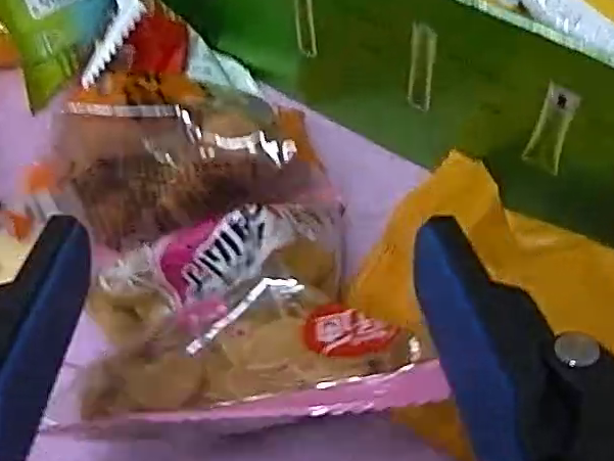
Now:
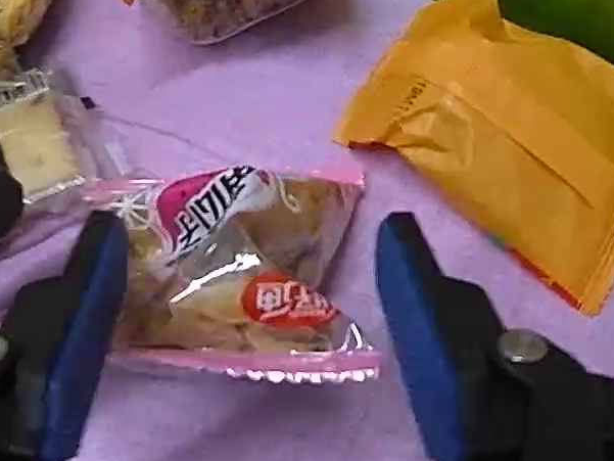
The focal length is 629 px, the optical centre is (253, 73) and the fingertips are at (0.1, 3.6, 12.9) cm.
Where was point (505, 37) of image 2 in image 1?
[511, 241]
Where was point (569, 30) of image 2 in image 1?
[584, 210]
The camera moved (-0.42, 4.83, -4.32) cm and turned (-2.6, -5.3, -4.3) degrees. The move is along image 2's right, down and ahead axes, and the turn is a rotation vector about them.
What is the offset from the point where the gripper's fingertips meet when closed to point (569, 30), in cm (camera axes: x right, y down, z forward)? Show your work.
Same point in image 1: (584, 210)
Lens distortion: too large to triangulate
Estimated depth ≈ 17.6 cm
Right of the camera ≈ 9.8 cm
Down from the camera ≈ -1.3 cm
Offset = (right, down, depth) − fingertips = (9.8, -1.3, 17.6) − (0.1, 3.6, 12.9) = (9.7, -4.9, 4.7) cm
Is that point where the fingertips would close? no
